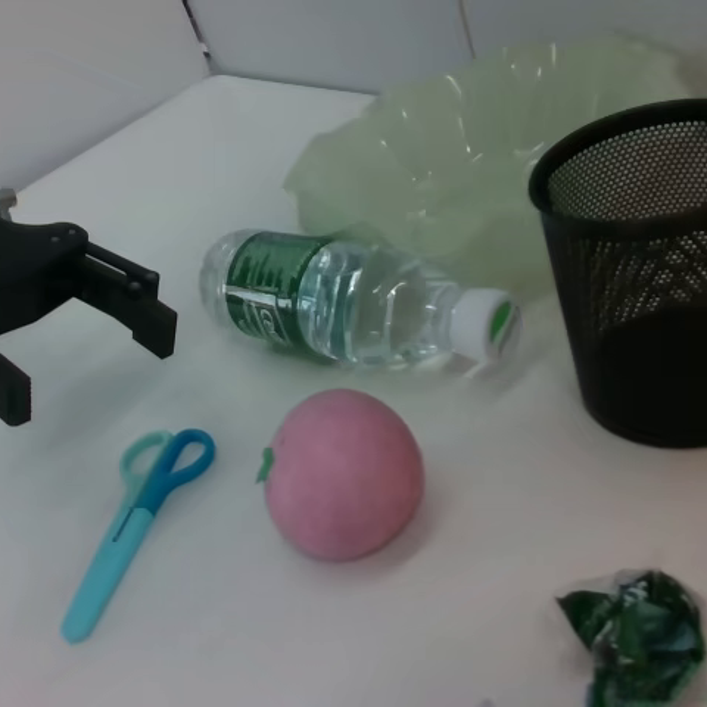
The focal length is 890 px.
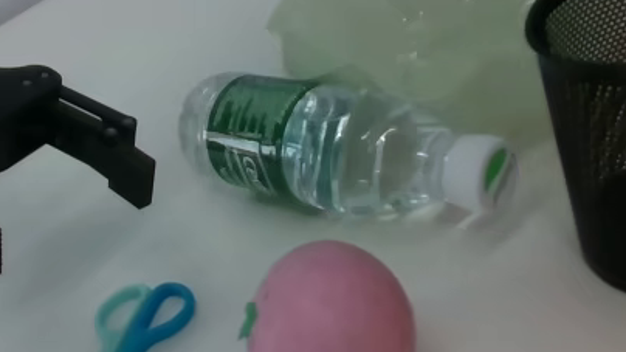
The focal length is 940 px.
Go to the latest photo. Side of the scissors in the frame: left.
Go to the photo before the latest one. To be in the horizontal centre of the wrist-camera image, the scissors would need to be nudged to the right.
